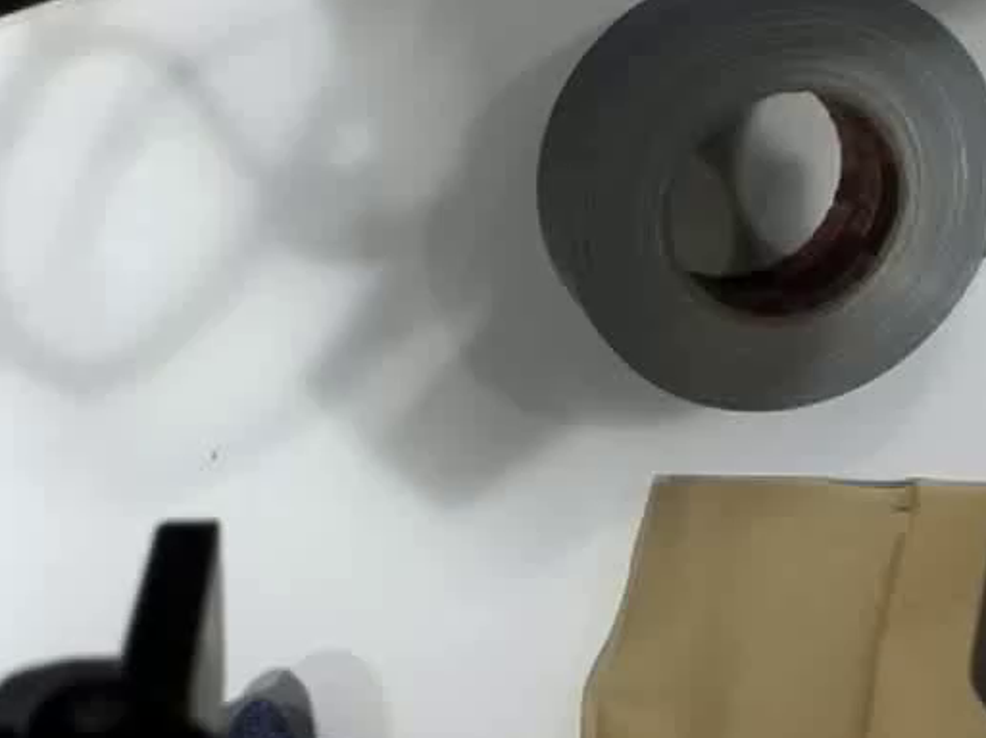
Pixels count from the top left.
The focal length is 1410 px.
Can I get the width of the grey tape roll?
(a) 149 mm
(b) 322 mm
(c) 696 mm
(d) 69 mm
(a)

What depth would a depth sensor at the camera report for the grey tape roll?
(a) 108 mm
(b) 1067 mm
(c) 232 mm
(d) 497 mm
(d)

